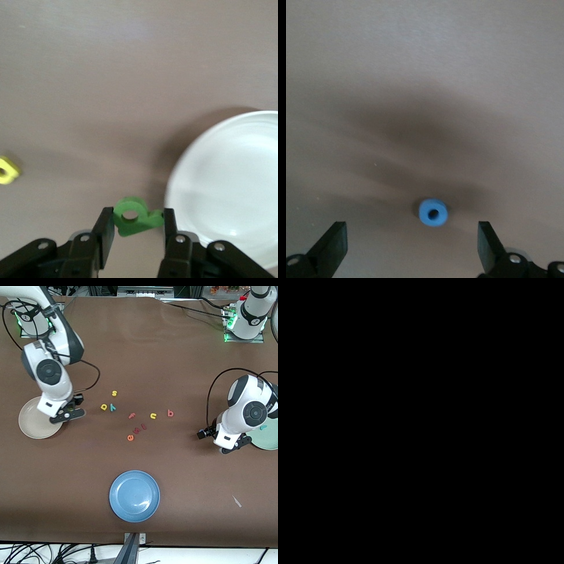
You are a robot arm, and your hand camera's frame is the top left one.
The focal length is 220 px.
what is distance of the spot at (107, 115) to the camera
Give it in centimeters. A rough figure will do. 23 cm
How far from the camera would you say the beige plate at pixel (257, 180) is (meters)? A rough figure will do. 0.25 m
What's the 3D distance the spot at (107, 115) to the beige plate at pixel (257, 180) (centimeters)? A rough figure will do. 19 cm
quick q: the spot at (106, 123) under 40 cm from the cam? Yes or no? Yes
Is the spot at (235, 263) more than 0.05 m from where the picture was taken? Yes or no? Yes
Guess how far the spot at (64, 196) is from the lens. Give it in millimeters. 258 mm
